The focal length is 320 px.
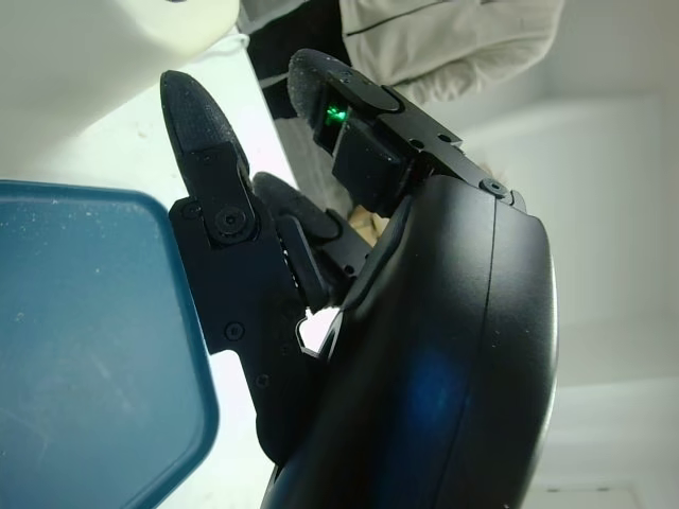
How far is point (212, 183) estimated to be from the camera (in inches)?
3.18

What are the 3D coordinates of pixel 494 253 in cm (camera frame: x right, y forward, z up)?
(3.4, 6.5, -0.1)

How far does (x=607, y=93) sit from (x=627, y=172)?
71.7cm

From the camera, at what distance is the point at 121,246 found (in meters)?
0.282

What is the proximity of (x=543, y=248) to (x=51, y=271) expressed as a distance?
0.296m

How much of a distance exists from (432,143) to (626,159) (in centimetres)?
377.7

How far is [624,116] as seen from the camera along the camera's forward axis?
2704mm

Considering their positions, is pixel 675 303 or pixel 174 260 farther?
pixel 675 303

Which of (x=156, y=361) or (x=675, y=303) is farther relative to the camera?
(x=675, y=303)

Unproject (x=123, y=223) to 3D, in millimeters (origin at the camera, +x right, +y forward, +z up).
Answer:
(-186, 289, 23)

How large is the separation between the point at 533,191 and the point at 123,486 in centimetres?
365.2

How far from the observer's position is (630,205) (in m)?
2.772

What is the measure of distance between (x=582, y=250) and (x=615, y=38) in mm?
1838

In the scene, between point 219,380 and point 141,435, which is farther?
point 219,380

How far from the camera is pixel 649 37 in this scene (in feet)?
7.956

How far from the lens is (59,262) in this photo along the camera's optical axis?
0.235m

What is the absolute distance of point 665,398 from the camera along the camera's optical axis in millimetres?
2845

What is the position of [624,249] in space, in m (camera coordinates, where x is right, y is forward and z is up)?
(2.691, 2.853, -0.008)

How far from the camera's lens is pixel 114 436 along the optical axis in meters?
0.244

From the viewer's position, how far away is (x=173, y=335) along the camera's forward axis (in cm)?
31.2

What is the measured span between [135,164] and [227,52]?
1.015 ft

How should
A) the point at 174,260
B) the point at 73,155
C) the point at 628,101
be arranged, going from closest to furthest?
1. the point at 73,155
2. the point at 174,260
3. the point at 628,101

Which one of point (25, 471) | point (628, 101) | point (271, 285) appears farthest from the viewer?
point (628, 101)
